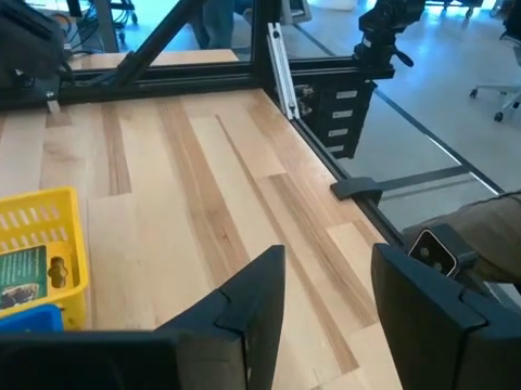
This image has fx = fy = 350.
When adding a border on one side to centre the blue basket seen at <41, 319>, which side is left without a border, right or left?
right
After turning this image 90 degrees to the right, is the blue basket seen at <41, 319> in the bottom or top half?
top
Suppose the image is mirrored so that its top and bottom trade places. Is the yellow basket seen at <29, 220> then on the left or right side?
left
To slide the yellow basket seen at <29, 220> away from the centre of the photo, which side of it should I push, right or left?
right
